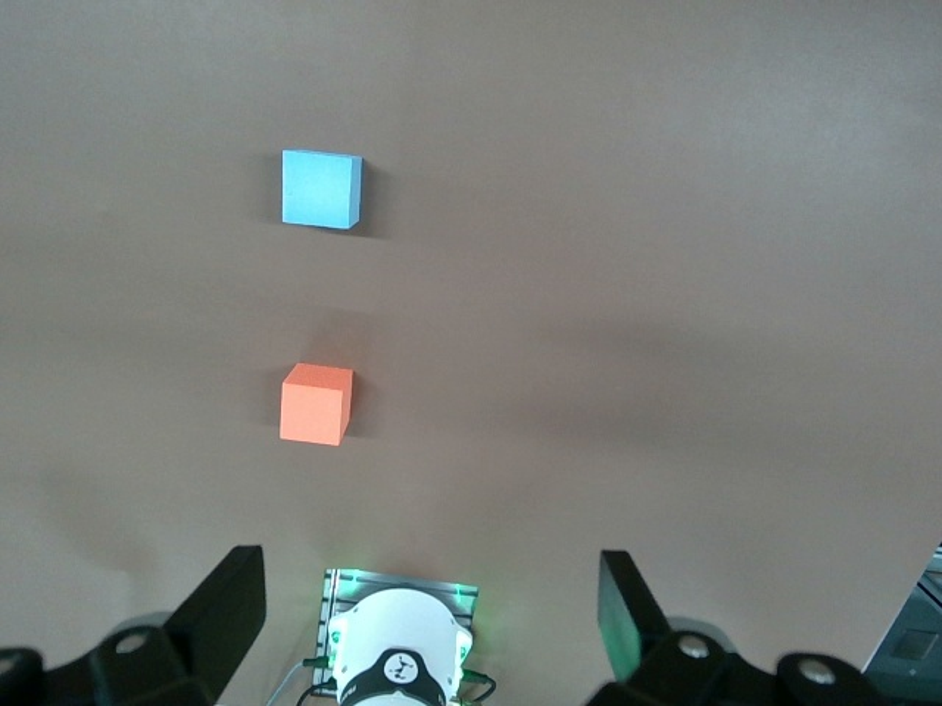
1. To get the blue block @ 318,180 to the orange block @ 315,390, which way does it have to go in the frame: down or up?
down
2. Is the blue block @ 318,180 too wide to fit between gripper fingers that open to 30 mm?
yes
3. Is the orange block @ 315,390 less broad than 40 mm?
no
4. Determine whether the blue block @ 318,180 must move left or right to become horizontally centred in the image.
right
